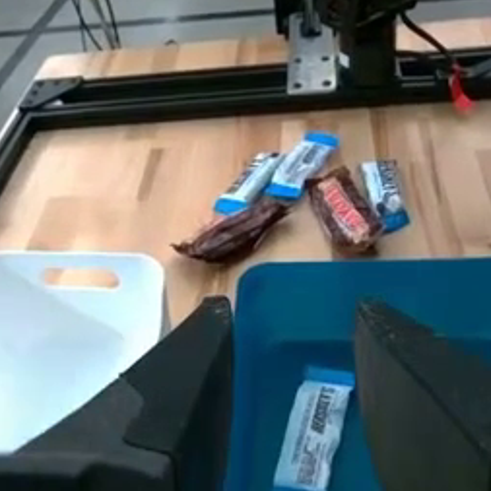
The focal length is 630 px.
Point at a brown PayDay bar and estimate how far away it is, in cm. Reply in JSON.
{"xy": [340, 206], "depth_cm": 50.6}
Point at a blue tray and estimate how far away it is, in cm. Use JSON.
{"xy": [488, 303], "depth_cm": 39.4}
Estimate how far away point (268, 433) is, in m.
0.380
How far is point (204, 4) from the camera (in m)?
3.060
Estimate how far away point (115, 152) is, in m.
0.642
